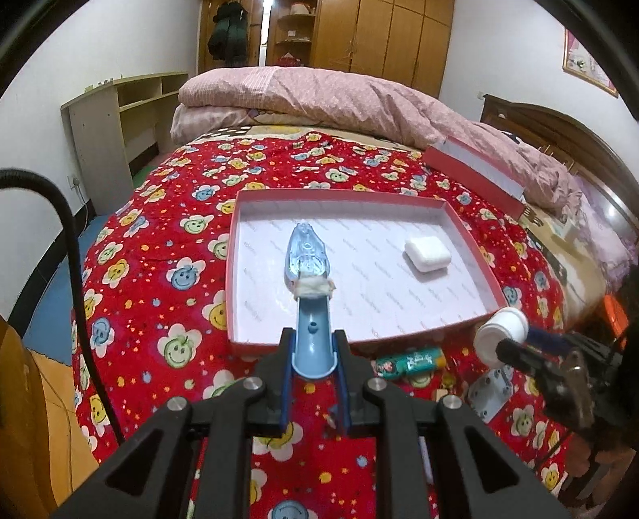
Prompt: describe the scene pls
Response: A black two-fingered gripper reaches over a bed with a red floral cover, where a shallow white-lined box and several small items are laid out.

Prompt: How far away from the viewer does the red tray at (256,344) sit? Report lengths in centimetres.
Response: 15.2 cm

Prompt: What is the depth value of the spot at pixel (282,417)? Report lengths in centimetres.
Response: 6.7 cm

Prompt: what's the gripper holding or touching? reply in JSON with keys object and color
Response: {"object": "long spoon-shaped item", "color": "translucent blue"}

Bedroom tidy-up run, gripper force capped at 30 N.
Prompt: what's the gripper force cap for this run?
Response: The gripper force is capped at 30 N.

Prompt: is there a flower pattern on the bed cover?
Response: Yes, the bed cover has a flower pattern.

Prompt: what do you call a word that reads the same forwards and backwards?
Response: It's called a palindrome.

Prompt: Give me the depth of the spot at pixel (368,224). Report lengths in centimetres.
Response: 29.8 cm

